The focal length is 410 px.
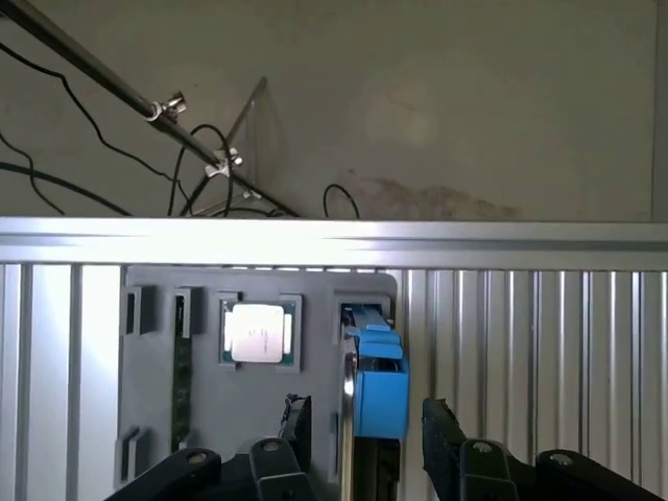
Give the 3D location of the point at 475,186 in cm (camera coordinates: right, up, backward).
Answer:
(39.6, 19.2, -114.1)

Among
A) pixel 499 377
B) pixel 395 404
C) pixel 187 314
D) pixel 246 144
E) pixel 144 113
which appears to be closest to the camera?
pixel 395 404

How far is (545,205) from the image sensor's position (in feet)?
3.732

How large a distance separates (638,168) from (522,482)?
4.431 feet

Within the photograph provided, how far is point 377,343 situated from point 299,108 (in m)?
1.095

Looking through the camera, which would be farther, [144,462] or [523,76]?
[523,76]

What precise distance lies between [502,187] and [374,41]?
1.802 feet

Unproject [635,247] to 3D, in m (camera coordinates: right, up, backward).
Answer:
(0.237, 0.006, -0.319)

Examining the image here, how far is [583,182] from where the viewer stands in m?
1.137

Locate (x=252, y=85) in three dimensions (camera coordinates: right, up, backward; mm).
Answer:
(-228, 479, -1151)

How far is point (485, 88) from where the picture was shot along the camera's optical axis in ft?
3.780

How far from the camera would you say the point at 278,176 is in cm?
113.9

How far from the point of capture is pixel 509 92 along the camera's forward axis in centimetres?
115.1

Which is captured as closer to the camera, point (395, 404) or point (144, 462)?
point (395, 404)

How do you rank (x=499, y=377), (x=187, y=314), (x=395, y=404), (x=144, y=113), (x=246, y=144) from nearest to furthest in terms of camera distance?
(x=395, y=404) < (x=187, y=314) < (x=499, y=377) < (x=144, y=113) < (x=246, y=144)

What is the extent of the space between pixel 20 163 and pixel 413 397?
1326 mm

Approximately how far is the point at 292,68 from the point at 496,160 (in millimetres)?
627

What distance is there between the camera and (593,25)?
1156 millimetres

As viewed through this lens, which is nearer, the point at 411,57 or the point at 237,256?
the point at 237,256

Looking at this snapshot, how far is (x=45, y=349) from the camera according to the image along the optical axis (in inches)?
12.59

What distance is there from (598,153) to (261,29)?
101.2cm

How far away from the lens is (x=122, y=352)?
0.321m

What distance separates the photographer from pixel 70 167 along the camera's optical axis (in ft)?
3.791
